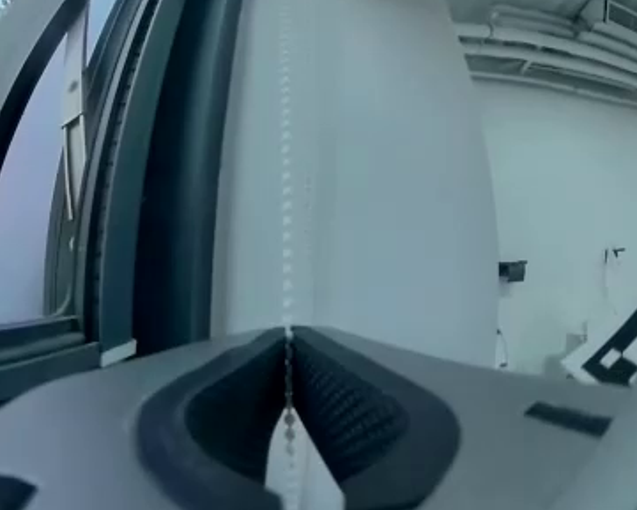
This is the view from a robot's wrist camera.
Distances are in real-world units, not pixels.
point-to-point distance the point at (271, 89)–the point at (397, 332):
23 centimetres.
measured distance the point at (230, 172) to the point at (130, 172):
8 centimetres.
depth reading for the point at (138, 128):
15 centimetres.
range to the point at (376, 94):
20 centimetres.
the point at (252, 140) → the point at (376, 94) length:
12 centimetres.
